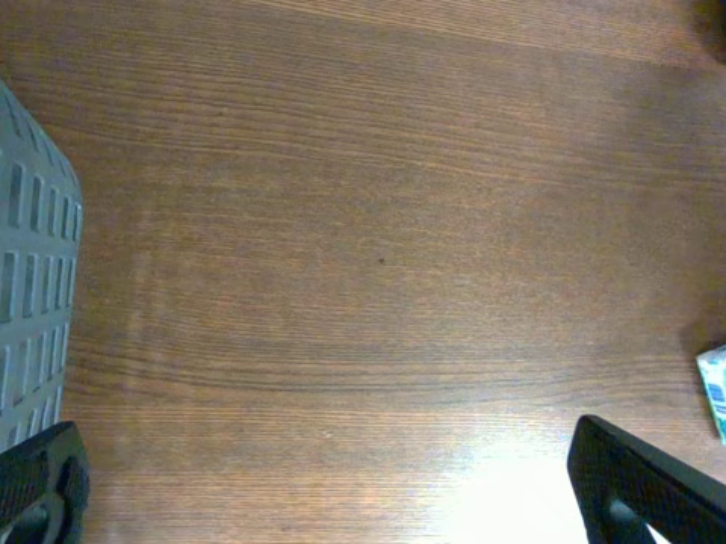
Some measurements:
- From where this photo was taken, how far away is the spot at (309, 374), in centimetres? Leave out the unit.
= 34.3
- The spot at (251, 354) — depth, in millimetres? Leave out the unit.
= 335
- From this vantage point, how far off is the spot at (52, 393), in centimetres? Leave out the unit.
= 27.6
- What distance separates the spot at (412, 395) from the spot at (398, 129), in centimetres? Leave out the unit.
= 19.4
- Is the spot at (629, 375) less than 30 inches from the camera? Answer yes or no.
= yes
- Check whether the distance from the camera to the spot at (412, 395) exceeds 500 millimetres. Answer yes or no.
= no
